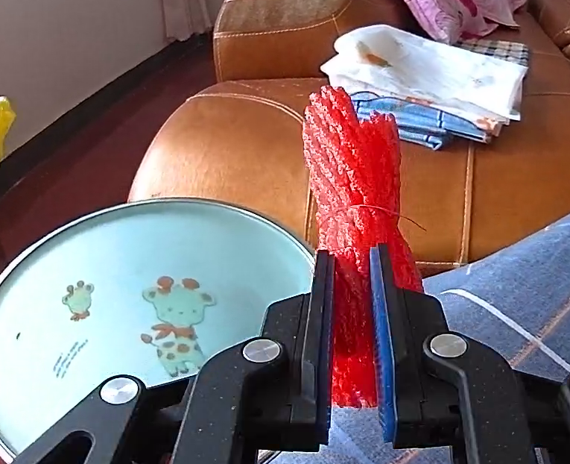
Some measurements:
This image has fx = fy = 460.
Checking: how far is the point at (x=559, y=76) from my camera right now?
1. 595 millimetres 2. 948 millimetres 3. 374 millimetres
2
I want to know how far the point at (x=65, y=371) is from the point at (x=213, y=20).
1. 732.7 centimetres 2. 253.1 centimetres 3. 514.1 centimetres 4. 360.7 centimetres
2
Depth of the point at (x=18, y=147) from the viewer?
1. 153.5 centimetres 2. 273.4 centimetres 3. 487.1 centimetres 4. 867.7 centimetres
1
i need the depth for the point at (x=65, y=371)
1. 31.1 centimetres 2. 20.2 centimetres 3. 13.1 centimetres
1
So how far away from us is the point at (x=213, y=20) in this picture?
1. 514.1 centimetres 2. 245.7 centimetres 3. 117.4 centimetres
2
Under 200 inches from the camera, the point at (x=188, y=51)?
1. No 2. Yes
2
